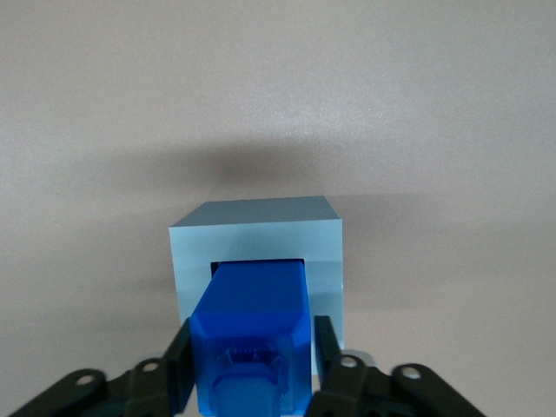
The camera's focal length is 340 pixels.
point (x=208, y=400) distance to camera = 0.127 m.
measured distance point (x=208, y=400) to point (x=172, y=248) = 0.082 m.
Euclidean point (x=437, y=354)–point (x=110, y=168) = 0.300 m.
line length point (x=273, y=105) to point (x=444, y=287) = 0.194 m.
